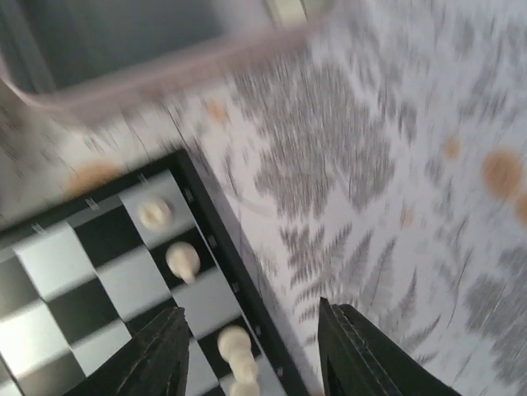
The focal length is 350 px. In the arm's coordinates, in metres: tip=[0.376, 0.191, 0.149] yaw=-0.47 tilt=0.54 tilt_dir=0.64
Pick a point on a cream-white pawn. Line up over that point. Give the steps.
Cream-white pawn: at (183, 260)
Spot straight below the gripper: (211, 264)
Gap right in the picture: about -0.017 m
Gap up in the picture: about 0.003 m
Picture right, in the arm's axes = (cos(yaw), sin(yaw)) = (cos(-0.47), sin(-0.47)) = (0.892, -0.453)
Picture up, in the arm's axes = (-sin(yaw), cos(yaw)) = (0.453, 0.892)
Move = gap right * picture right + gap up * picture up = -0.017 * (0.892, -0.453) + 0.003 * (0.453, 0.892) = (-0.014, 0.010) m
New position = tip + move = (0.376, 0.191) + (-0.014, 0.010) = (0.362, 0.201) m
Distance to move = sqrt((-0.014)^2 + 0.010^2) = 0.017 m
Lined up already (within 0.02 m)? 0.017 < 0.02, so yes
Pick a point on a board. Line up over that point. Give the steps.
Board: at (30, 305)
Spot straight below the gripper: (211, 264)
Gap right in the picture: about -0.102 m
Gap up in the picture: about -0.020 m
Picture right, in the arm's axes = (cos(yaw), sin(yaw)) = (cos(-0.47), sin(-0.47)) = (0.892, -0.453)
Picture up, in the arm's axes = (-sin(yaw), cos(yaw)) = (0.453, 0.892)
Move = gap right * picture right + gap up * picture up = -0.102 * (0.892, -0.453) + (-0.020) * (0.453, 0.892) = (-0.100, 0.028) m
New position = tip + move = (0.376, 0.191) + (-0.100, 0.028) = (0.276, 0.219) m
Distance to move = sqrt((-0.100)^2 + 0.028^2) = 0.104 m
Lined up already (within 0.02 m)? 0.104 >= 0.02, so no
